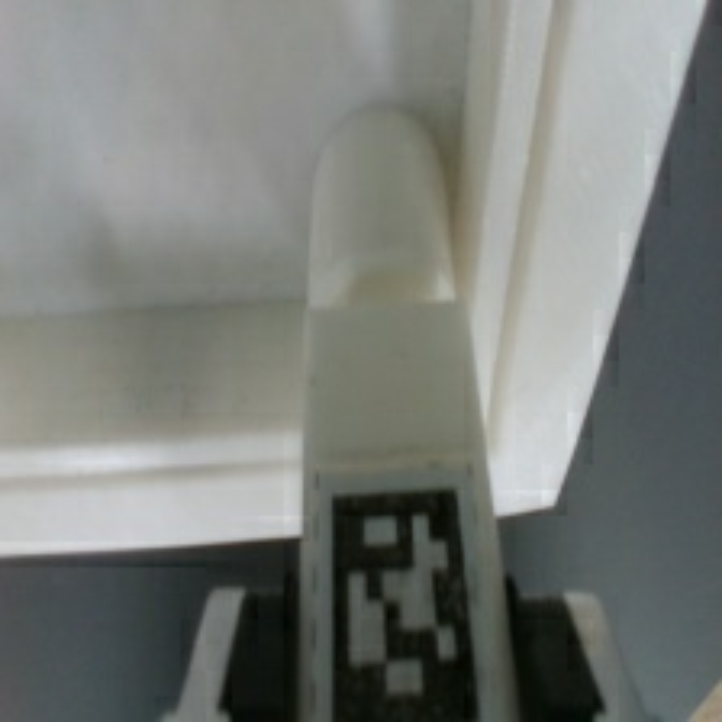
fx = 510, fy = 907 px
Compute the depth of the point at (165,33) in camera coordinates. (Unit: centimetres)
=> Roughly 10.6 cm.
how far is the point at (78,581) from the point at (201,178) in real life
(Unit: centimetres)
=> Roughly 14.9 cm.
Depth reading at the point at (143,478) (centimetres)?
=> Roughly 13.3 cm.
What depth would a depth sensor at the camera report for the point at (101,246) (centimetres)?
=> Roughly 13.1 cm.
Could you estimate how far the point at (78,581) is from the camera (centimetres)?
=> Roughly 21.8 cm.
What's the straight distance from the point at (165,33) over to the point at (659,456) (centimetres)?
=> Roughly 18.0 cm.
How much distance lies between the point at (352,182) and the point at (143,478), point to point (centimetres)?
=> Roughly 7.2 cm.
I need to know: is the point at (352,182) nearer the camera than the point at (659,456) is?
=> Yep.
